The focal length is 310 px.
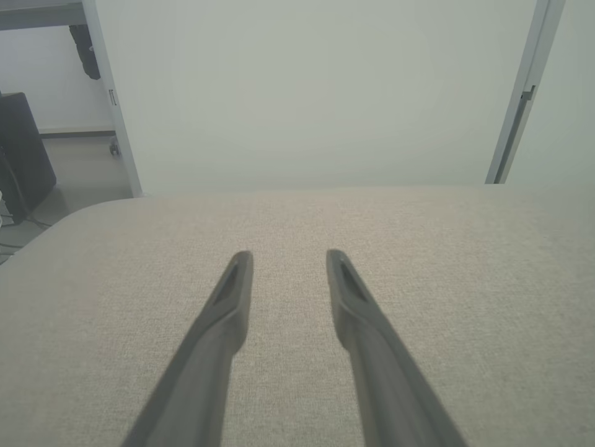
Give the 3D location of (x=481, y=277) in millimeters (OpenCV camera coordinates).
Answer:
(177, 52, 295)

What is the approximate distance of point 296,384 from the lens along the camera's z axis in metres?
0.21

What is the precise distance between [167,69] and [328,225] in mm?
507

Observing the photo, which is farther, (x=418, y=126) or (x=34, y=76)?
(x=34, y=76)

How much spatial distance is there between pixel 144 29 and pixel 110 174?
1617 millimetres

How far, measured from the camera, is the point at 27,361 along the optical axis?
230 millimetres

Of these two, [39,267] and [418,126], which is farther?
[418,126]

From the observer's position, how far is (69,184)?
179.4 centimetres

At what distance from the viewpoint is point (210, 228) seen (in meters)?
0.39

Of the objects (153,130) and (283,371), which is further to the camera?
(153,130)

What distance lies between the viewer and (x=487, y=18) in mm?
639

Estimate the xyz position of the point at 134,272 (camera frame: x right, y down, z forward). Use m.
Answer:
(-0.170, 0.052, 0.318)

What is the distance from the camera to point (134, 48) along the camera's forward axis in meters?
0.59

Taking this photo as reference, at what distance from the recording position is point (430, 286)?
0.937ft

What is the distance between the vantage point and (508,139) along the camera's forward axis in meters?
0.78

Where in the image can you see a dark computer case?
(10,159)

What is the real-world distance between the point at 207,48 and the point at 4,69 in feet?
8.31

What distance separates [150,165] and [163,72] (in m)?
0.22
